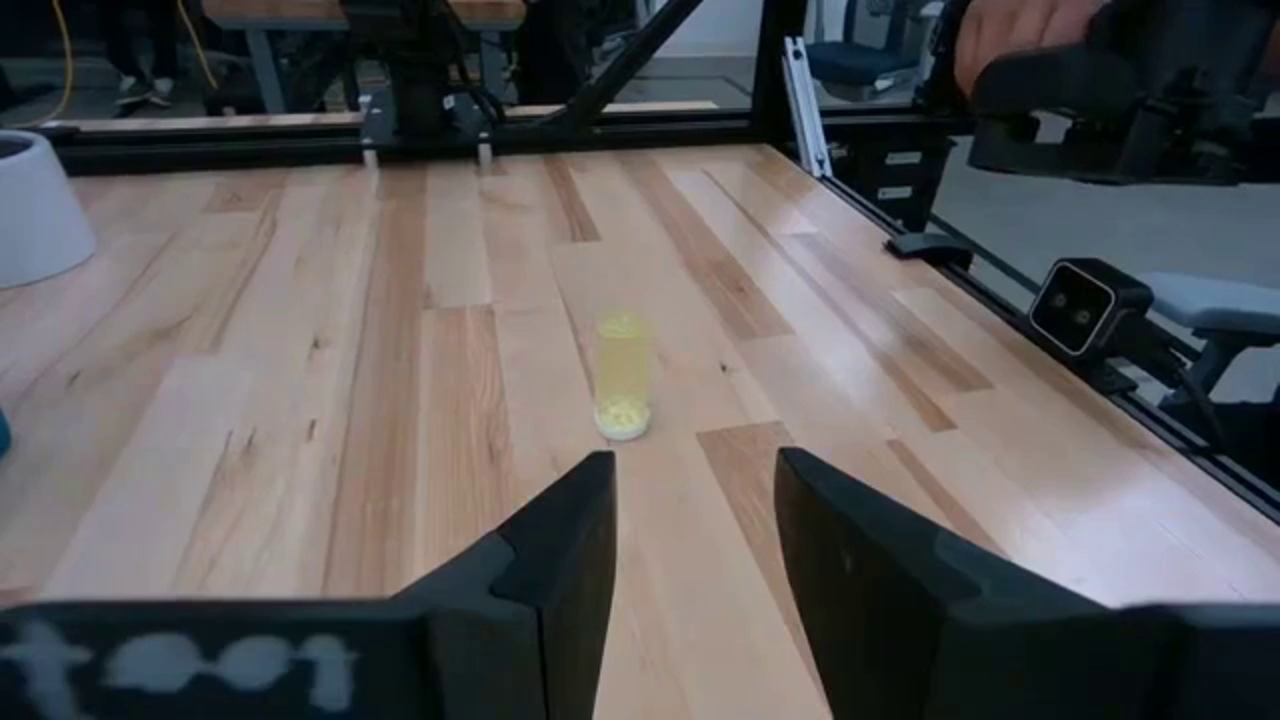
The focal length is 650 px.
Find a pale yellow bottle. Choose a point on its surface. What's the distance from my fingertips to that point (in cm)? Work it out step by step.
Where the fingertips would meet: pixel (704, 479), depth ≈ 11.0 cm
Pale yellow bottle: pixel (621, 331), depth ≈ 28.3 cm
Forward = object depth − fingertip depth = 28.3 − 11.0 = 17.3 cm
Right of the fingertips ≈ -2.0 cm
Down from the fingertips ≈ -3.4 cm
Straight-line distance = √(forward² + right² + down²) = √(17.3² + (-2.0)² + (-3.4)²) = 17.7 cm
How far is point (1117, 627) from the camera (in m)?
0.040
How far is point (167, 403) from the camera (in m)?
0.321
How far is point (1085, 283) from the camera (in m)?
0.359
